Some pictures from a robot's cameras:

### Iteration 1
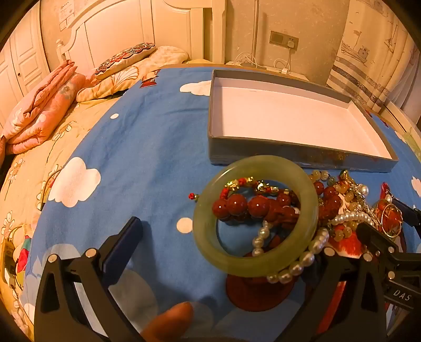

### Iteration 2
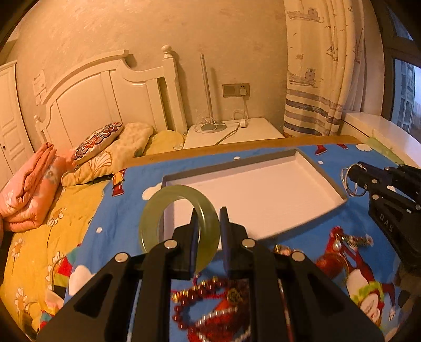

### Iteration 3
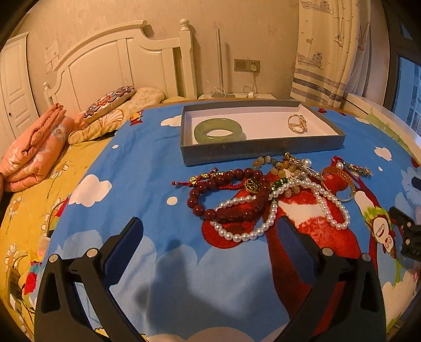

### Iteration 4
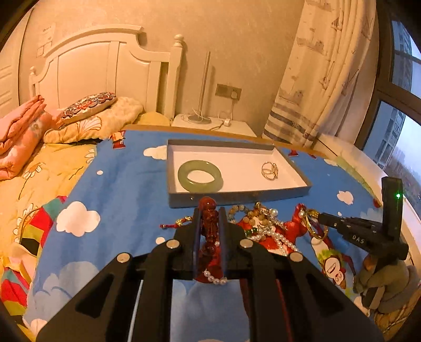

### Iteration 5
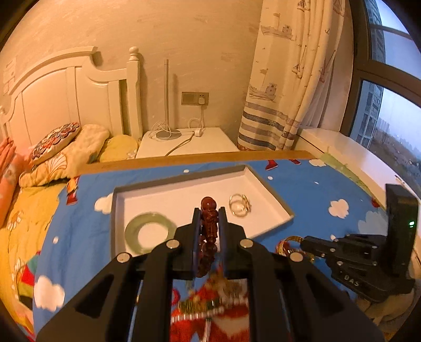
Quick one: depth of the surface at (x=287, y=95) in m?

0.661 m

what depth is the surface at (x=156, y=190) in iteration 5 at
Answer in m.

0.308 m

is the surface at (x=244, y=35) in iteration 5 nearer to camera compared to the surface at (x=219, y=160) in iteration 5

no

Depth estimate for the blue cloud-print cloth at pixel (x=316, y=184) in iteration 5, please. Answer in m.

0.376 m

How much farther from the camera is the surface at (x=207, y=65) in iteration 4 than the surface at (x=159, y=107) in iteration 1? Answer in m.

0.637 m

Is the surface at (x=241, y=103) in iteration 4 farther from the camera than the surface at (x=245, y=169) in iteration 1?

yes

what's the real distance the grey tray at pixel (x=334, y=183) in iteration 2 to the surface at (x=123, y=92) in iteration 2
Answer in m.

1.155 m

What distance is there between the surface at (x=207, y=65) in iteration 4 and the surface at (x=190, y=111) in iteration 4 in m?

0.360 m

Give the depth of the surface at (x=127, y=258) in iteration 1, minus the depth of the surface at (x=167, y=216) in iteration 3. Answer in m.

-0.082 m

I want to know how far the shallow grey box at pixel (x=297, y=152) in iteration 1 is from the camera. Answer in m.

0.126 m

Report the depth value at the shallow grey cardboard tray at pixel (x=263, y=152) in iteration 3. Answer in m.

0.219 m

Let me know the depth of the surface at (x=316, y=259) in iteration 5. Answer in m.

0.202 m

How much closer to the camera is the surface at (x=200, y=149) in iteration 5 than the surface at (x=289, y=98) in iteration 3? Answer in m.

0.214 m

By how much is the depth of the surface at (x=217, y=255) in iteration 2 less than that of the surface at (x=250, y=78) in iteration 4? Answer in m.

0.796 m

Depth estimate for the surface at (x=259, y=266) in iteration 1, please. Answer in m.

0.072 m

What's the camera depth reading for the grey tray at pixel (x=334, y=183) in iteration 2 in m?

0.221 m

